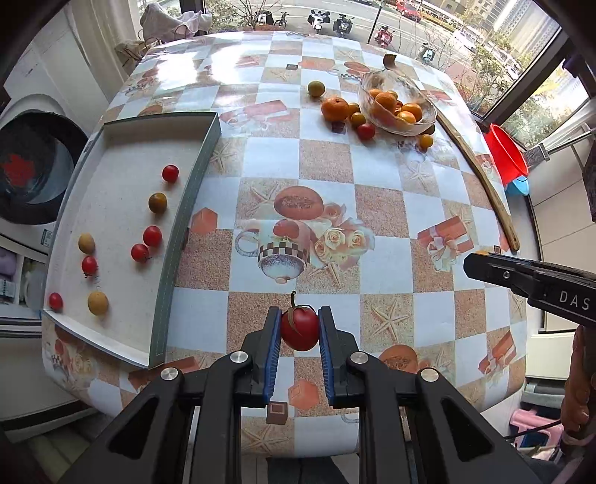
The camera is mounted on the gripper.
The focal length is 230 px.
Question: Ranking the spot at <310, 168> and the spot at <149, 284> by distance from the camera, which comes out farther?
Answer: spot at <310, 168>

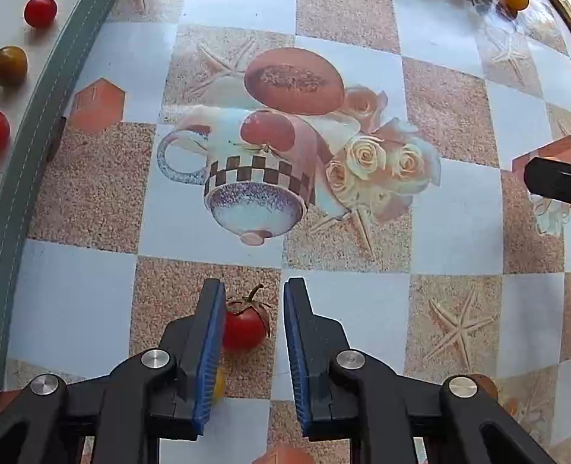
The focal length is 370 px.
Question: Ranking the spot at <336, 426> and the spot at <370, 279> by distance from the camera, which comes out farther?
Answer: spot at <370, 279>

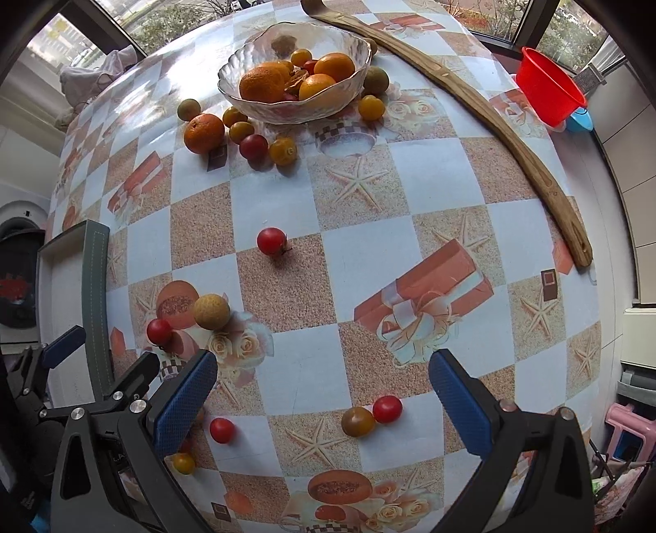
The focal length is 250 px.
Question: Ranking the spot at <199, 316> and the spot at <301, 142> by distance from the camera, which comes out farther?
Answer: spot at <301, 142>

